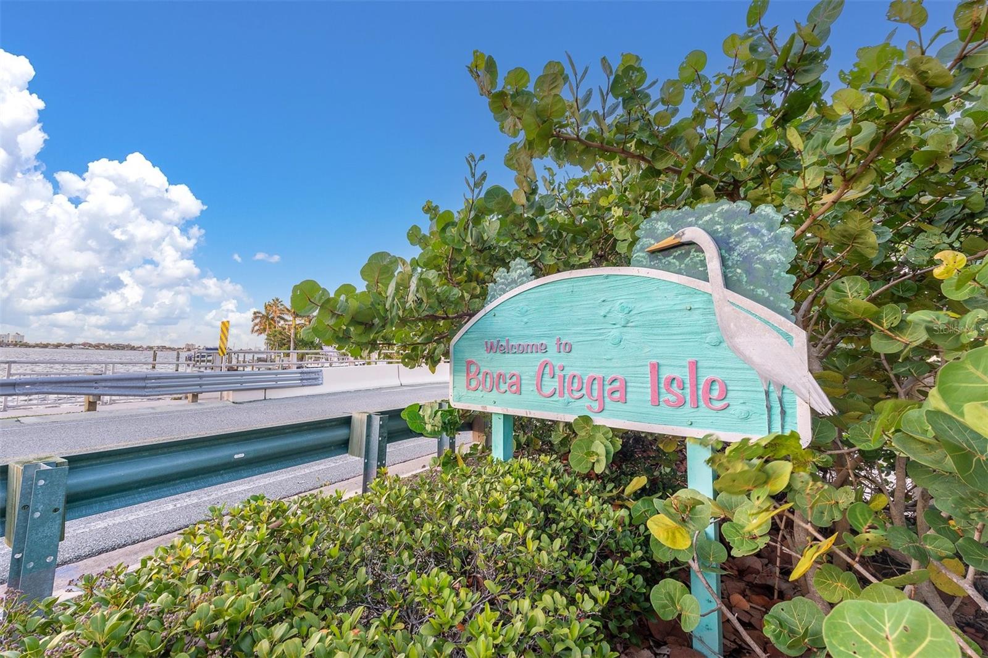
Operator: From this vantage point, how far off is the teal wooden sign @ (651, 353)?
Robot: 197.9 cm.
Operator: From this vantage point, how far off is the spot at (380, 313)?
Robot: 212.8 cm.
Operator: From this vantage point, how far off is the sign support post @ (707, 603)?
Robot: 187.8 cm.
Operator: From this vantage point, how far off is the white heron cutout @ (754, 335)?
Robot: 170.1 cm.
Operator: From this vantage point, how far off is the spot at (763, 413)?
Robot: 170.7 cm.
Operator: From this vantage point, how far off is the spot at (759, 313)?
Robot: 172.0 cm.
